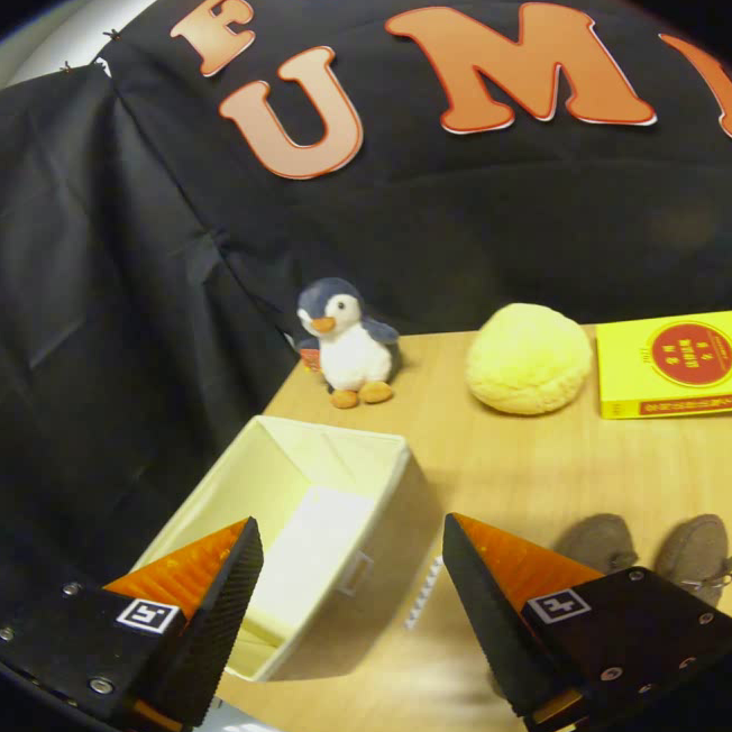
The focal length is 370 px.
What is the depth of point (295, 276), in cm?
89.3
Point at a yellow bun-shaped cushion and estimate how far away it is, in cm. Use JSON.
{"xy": [530, 354], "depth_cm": 39.2}
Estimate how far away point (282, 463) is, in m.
0.421
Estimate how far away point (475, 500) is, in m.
0.382
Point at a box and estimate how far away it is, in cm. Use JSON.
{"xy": [325, 479], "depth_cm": 42.8}
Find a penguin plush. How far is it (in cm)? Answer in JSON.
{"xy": [360, 356], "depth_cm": 55.2}
